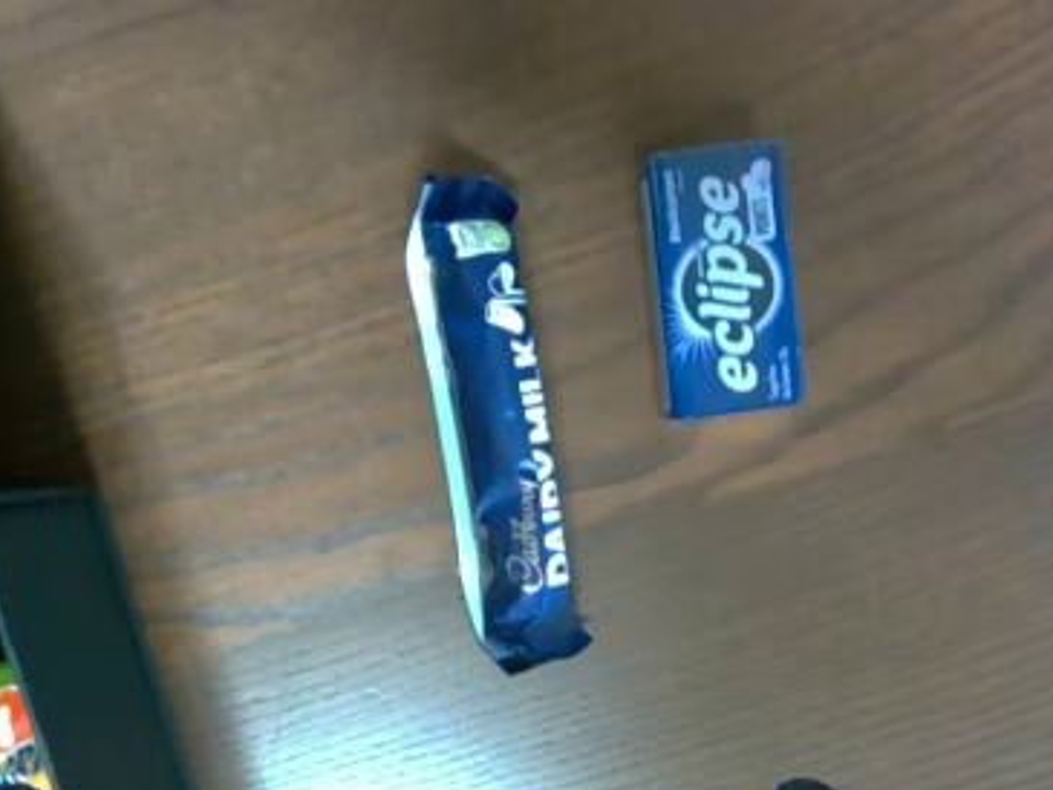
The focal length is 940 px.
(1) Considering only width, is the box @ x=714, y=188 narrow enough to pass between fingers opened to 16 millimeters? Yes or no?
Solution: No
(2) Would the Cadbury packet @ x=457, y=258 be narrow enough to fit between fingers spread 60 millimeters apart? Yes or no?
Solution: Yes
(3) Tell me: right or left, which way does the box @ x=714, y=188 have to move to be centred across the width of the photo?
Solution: Left
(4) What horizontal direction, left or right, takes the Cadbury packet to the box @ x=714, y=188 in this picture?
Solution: Right
